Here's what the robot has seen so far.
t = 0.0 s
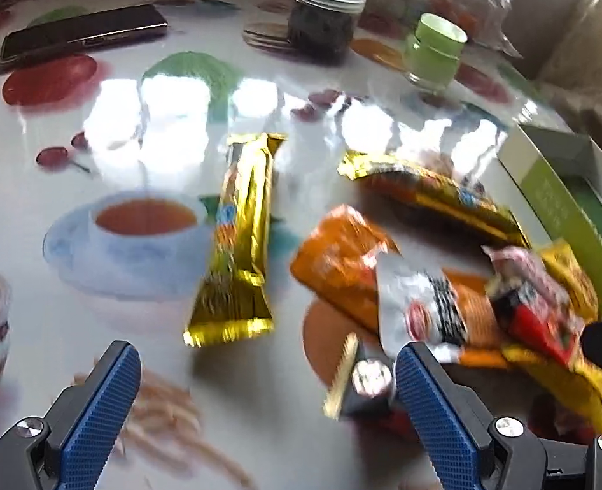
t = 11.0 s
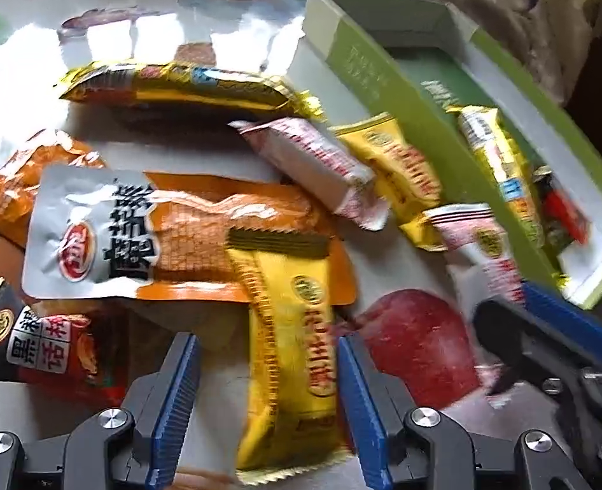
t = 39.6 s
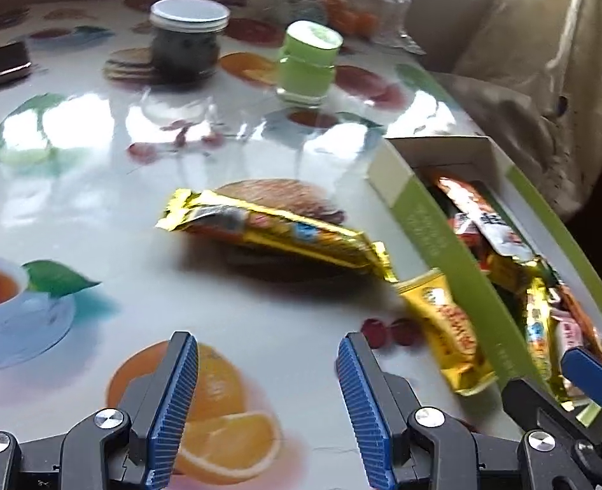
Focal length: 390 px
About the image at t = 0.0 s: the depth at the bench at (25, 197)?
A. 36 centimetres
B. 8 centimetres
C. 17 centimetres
C.
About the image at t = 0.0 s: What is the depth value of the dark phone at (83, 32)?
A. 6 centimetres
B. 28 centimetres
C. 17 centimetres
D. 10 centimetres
B.
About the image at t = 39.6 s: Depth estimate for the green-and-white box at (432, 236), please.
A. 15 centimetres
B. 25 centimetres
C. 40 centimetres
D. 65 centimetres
B.
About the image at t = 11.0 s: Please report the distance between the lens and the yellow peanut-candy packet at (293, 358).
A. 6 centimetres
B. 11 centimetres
B.
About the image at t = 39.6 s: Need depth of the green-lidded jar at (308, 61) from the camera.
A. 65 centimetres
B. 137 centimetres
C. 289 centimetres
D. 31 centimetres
D.
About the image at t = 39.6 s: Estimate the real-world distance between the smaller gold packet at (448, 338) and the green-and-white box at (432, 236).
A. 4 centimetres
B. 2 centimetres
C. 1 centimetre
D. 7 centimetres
D.
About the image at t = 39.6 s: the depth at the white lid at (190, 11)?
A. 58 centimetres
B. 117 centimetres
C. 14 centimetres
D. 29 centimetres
D.
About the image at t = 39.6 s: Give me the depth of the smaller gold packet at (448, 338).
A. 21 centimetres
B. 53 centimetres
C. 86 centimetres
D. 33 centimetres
A.
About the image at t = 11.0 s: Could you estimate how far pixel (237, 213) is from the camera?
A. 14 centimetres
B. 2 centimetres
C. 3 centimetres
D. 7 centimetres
A.
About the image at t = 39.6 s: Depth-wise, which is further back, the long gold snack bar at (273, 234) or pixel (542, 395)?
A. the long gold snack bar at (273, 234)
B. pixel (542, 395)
A.
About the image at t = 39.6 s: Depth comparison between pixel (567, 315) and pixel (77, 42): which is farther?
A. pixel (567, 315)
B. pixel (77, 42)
B.
